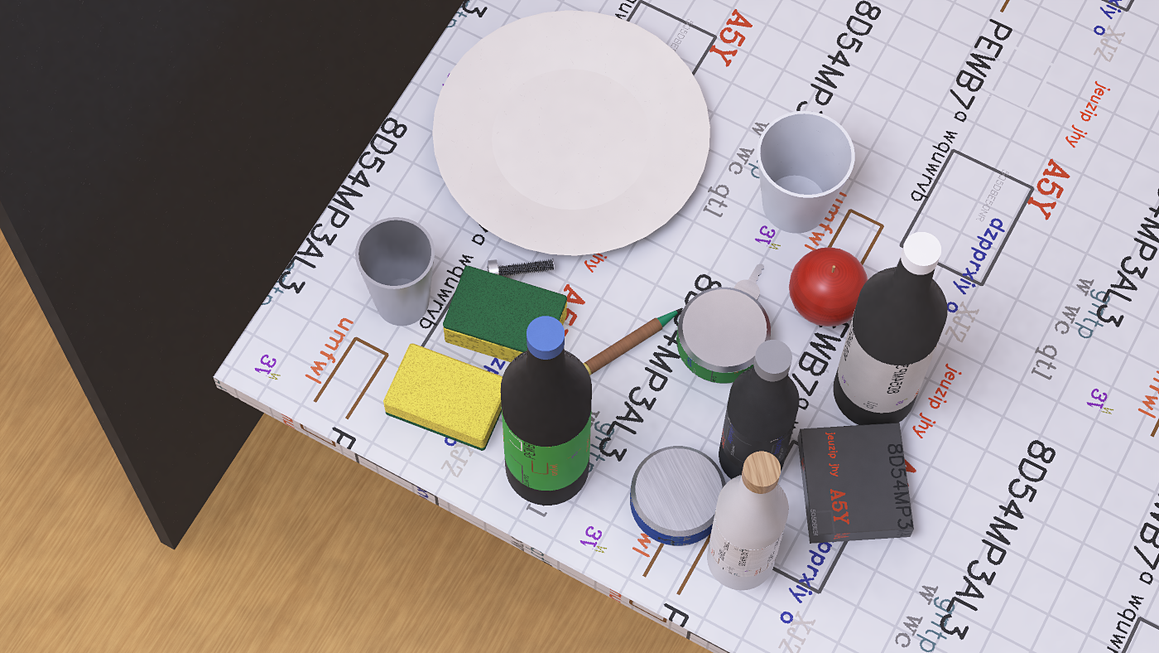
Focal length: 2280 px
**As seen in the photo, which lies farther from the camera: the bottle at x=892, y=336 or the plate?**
plate

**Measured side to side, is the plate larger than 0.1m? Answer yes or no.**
Yes

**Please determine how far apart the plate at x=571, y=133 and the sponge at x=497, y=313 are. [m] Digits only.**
0.22

